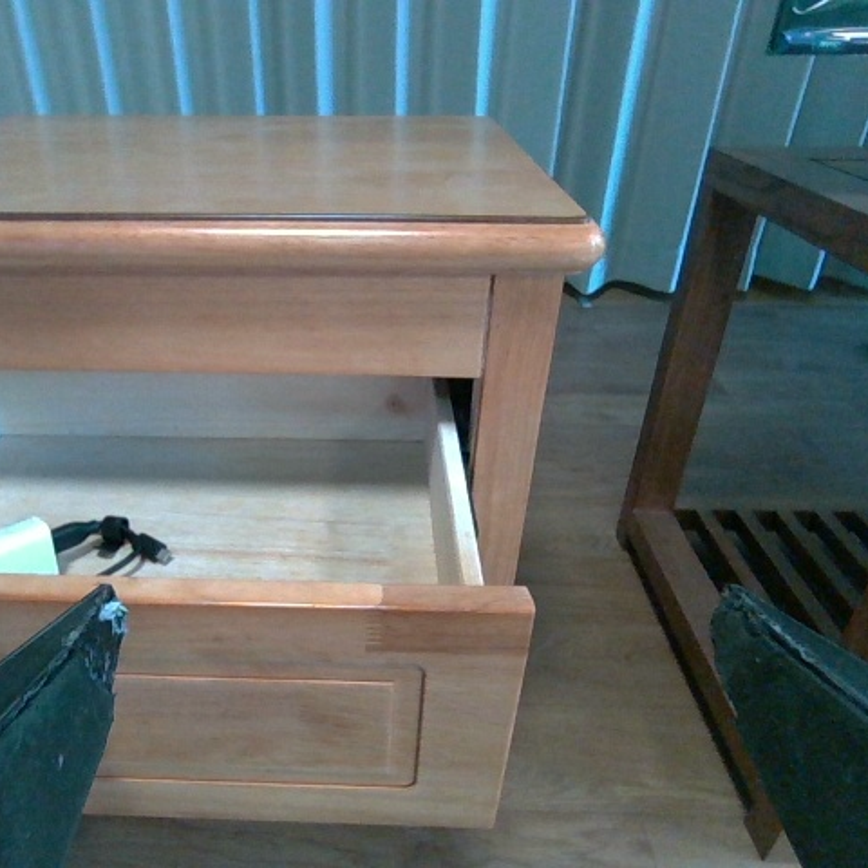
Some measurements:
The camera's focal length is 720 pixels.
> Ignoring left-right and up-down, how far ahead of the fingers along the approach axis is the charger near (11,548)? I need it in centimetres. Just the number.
23.6
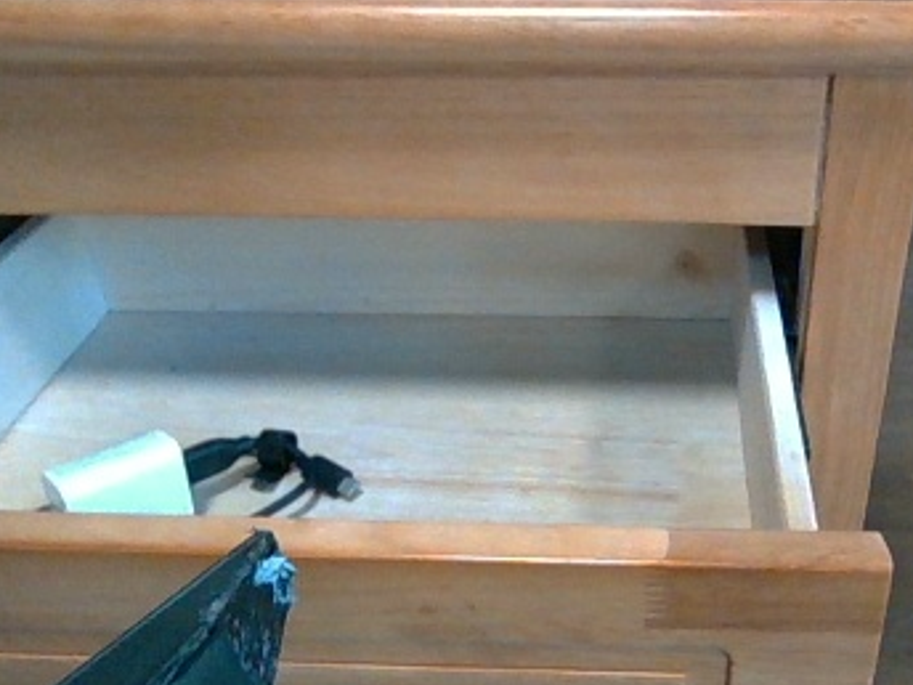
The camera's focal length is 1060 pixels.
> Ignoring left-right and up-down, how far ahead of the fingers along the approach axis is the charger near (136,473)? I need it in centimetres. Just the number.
23.9
